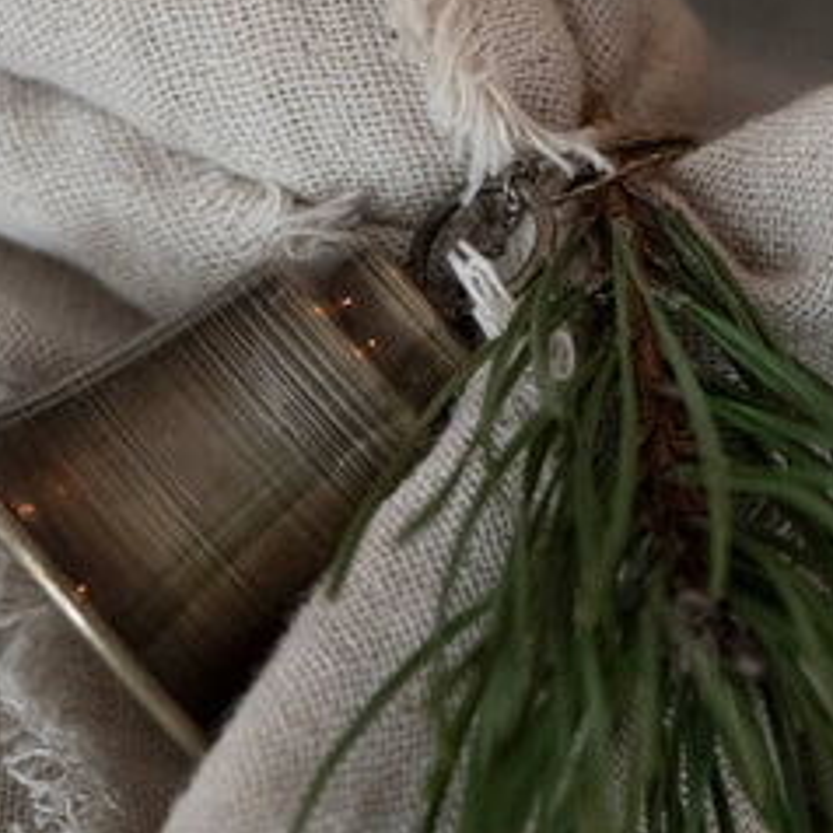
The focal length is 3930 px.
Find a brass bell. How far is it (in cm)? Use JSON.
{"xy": [204, 463], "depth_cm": 38.6}
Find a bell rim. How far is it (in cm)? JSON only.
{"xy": [43, 568], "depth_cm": 38.0}
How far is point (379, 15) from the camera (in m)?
0.393
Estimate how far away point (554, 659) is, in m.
0.360
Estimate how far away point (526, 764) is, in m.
0.356
